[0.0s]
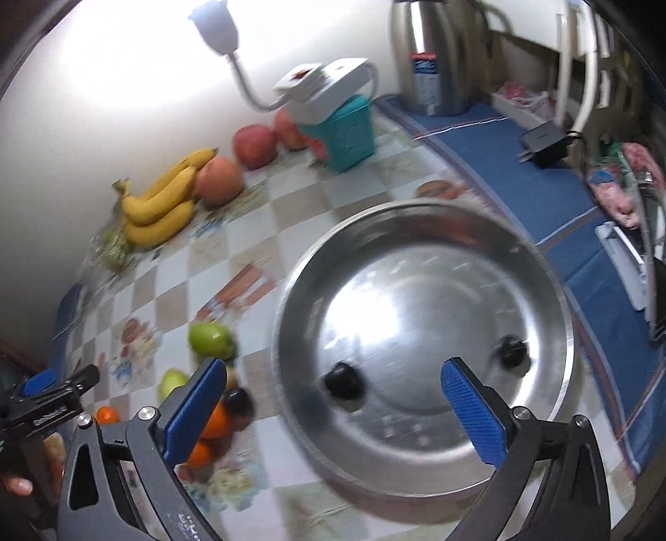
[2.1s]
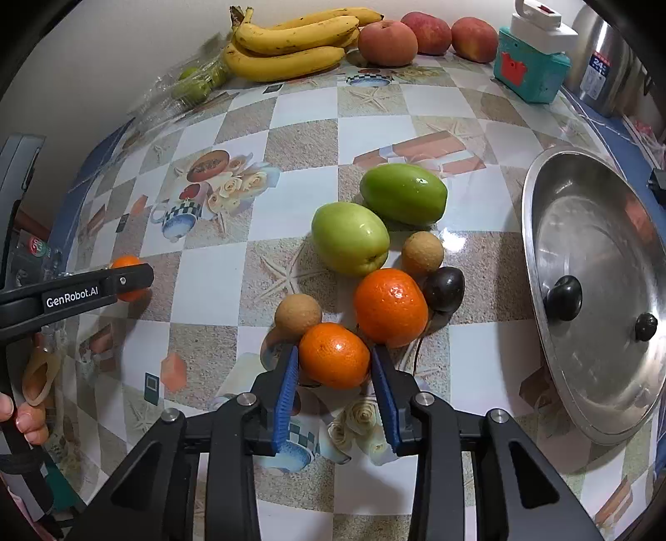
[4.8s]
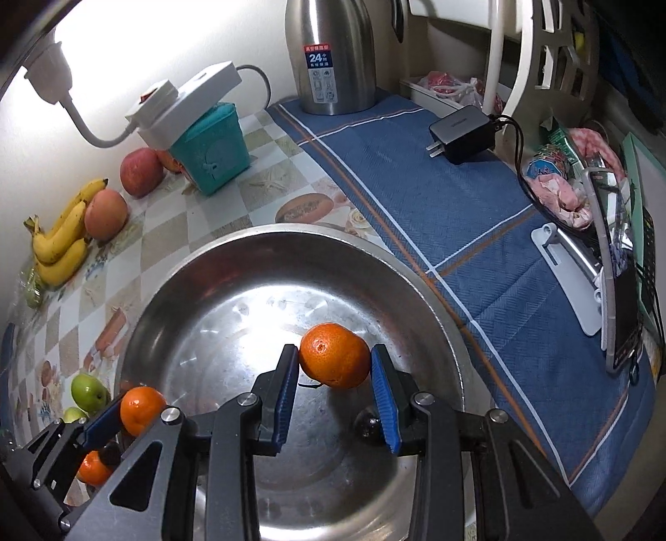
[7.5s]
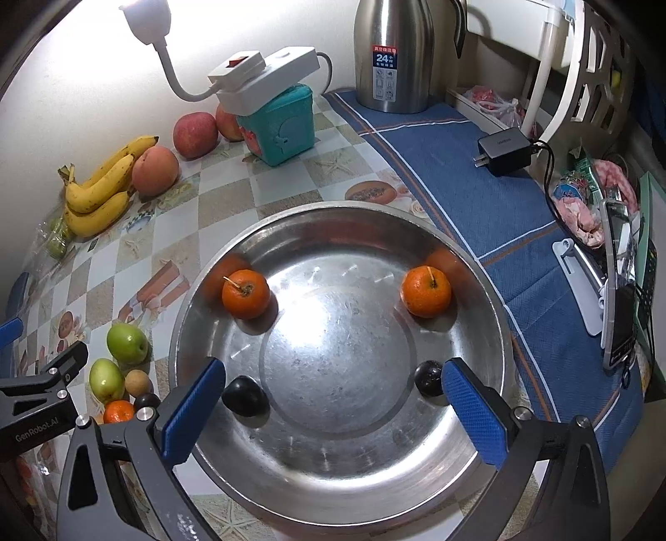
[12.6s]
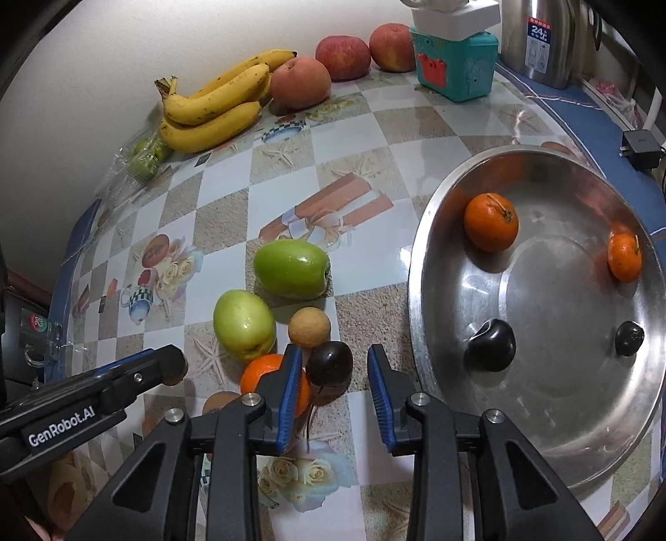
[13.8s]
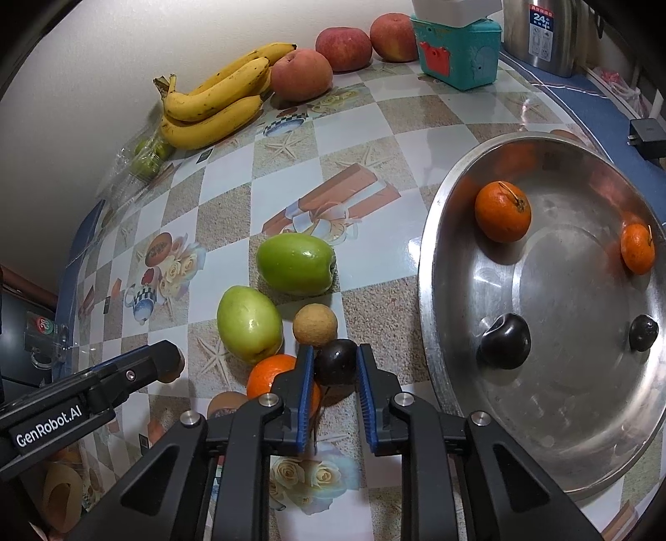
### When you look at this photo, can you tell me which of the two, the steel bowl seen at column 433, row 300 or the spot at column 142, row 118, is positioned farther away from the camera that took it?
The spot at column 142, row 118

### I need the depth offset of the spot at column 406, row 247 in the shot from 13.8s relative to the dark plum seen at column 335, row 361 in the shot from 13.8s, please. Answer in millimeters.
31 millimeters

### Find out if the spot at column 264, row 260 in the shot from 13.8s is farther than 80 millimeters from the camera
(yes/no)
Yes

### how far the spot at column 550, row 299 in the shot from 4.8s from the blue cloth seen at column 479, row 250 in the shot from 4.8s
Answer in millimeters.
78 millimeters

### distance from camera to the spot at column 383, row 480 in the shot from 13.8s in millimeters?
113 millimeters

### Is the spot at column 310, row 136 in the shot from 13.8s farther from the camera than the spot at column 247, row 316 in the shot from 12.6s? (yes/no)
Yes

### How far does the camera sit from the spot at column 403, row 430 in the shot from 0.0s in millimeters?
160 millimeters

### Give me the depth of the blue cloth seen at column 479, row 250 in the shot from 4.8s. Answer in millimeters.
181 millimeters

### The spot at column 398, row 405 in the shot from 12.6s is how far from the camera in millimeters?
75 millimeters

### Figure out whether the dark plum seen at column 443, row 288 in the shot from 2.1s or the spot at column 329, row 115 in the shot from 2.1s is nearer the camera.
The dark plum seen at column 443, row 288 in the shot from 2.1s

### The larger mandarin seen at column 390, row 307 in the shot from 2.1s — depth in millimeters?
114 millimeters

